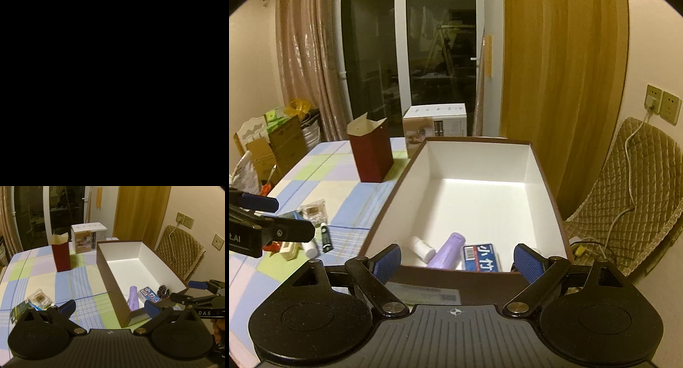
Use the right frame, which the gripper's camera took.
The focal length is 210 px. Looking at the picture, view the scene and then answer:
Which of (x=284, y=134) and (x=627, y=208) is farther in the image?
(x=284, y=134)

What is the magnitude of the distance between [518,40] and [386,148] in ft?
1.773

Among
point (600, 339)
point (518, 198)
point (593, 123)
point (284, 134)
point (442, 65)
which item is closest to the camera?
point (600, 339)

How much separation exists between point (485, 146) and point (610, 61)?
631 millimetres

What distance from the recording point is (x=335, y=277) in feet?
0.241

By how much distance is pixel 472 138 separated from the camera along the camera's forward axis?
467 millimetres

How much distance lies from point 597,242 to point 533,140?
44.7cm

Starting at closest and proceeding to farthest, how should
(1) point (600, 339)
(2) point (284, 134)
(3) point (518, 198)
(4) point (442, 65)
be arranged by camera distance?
(1) point (600, 339)
(3) point (518, 198)
(2) point (284, 134)
(4) point (442, 65)

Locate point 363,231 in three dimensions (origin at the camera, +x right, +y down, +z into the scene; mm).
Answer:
(-188, 76, 405)

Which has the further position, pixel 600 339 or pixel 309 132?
pixel 309 132

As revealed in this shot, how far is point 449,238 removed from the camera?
0.360 metres

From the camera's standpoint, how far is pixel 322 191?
1.698ft

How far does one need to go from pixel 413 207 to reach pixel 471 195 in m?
0.144

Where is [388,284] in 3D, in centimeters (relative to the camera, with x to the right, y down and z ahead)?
(-8.5, 11.3, 24.1)

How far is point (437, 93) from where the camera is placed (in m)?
1.747

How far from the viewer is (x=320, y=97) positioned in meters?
1.346

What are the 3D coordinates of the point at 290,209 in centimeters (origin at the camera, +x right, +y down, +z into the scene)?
(-45.9, 3.9, 46.0)

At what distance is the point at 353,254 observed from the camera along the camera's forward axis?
1.180 feet

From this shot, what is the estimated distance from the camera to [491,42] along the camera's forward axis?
0.800 metres

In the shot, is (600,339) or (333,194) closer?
(600,339)

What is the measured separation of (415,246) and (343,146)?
24.15 inches

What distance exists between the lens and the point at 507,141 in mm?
464

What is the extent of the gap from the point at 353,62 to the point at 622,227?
7.430ft
